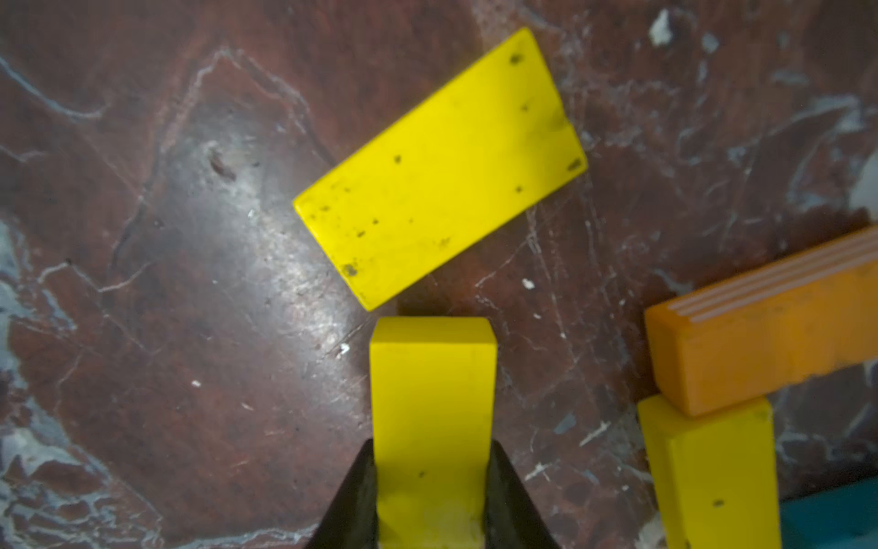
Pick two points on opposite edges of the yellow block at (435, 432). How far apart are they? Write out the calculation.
Physical span ~ 3.0 cm
Edge pixels: (373, 432), (491, 432)
Span in pixels = 491 - 373 = 118 px
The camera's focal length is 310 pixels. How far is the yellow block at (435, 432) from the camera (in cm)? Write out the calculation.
Distance = focal length * physical span / span in pixels = 310 * 3.0 / 118 = 7.9 cm
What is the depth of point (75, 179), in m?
0.08
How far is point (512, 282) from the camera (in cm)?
9.1
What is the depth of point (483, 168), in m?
0.07
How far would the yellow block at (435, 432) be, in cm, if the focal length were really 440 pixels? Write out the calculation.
Distance = focal length * physical span / span in pixels = 440 * 3.0 / 118 = 11.2 cm
